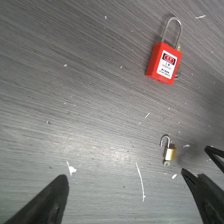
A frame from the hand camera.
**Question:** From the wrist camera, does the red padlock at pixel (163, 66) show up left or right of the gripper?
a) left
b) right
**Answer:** b

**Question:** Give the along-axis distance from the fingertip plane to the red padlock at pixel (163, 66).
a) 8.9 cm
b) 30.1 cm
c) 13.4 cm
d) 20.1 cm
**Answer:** c

